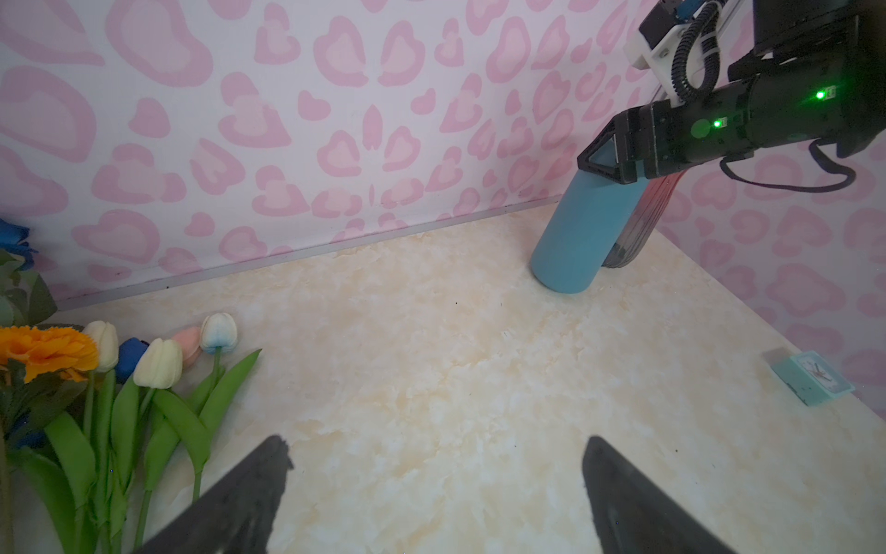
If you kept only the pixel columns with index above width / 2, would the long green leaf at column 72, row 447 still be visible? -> no
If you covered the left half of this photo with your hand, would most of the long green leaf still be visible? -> no
